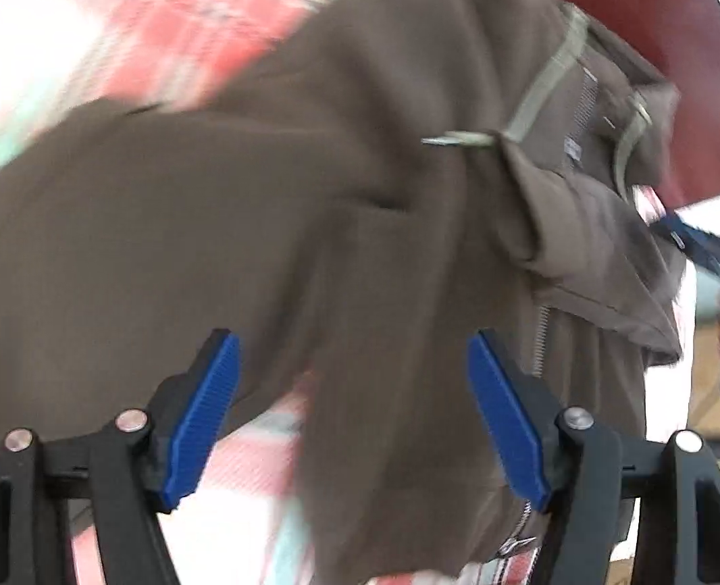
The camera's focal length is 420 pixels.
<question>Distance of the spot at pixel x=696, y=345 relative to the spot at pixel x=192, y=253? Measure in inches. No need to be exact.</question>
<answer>My estimate is 62 in.</answer>
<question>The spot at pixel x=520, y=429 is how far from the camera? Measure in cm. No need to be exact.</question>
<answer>Depth: 8 cm.</answer>
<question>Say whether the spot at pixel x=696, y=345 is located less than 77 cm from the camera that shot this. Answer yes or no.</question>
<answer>no</answer>
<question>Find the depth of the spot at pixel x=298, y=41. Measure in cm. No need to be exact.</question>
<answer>That's 23 cm.</answer>
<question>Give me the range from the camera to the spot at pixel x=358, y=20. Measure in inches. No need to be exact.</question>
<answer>Approximately 9 in.</answer>
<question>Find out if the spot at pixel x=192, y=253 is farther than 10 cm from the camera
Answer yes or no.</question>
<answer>yes</answer>
